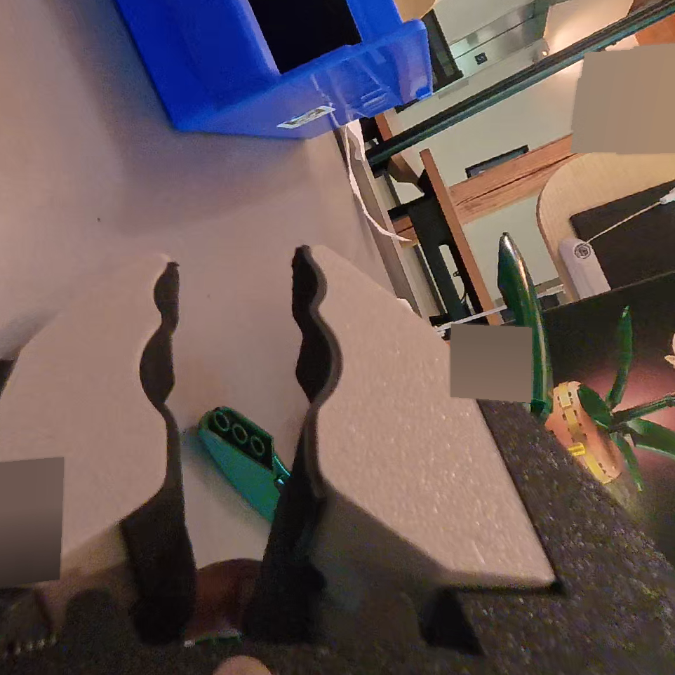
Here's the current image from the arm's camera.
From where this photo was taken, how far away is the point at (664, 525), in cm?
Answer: 38.5 cm
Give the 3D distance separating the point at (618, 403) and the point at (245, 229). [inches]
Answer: 10.5 in
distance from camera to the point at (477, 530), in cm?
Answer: 7.2 cm
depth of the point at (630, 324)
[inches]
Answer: 15.9 in
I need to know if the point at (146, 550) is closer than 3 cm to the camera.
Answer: no
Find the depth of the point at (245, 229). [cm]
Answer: 26.8 cm
